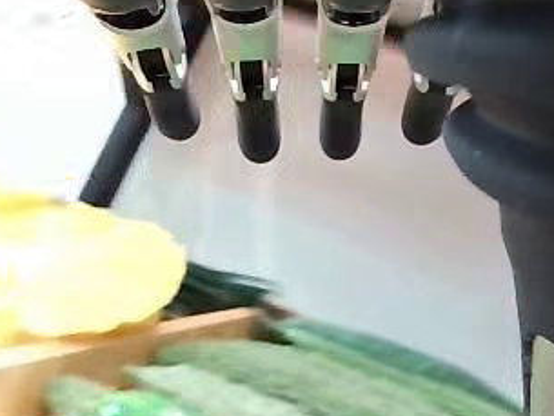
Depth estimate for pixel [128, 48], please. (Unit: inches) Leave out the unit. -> 6
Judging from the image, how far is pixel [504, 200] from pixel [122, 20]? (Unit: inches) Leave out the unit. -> 4
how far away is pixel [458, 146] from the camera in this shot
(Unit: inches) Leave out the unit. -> 3
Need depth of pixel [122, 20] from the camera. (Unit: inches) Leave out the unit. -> 5
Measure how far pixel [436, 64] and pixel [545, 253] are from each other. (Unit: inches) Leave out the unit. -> 1
